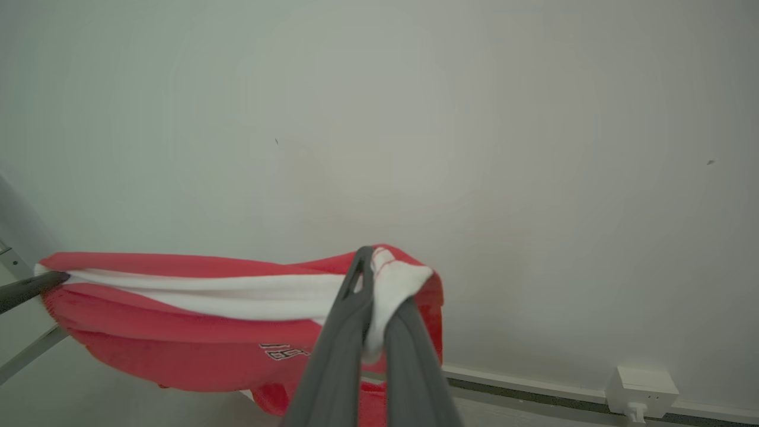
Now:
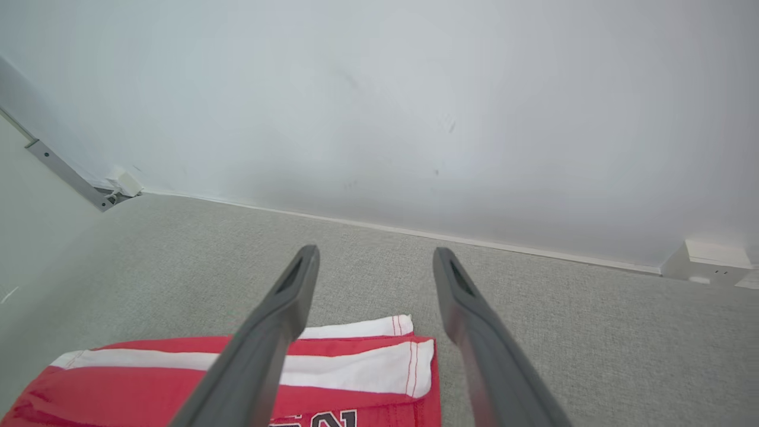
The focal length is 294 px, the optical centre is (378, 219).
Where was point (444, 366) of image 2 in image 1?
out of view
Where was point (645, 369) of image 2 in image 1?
out of view
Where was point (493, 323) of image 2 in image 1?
on the gripper
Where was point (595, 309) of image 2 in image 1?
out of view
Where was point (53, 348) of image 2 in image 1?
out of view
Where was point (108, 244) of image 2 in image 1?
[63, 385]
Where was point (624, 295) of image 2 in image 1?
out of view
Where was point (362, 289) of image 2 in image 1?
out of view
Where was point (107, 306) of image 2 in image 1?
out of view
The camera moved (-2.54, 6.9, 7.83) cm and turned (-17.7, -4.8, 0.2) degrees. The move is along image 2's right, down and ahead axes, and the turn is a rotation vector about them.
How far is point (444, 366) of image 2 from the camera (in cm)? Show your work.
In image 1: out of view, so can't triangulate
Depth ≈ 22.1 cm
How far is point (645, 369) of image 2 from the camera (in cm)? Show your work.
In image 1: out of view, so can't triangulate
Depth ≈ 19.9 cm
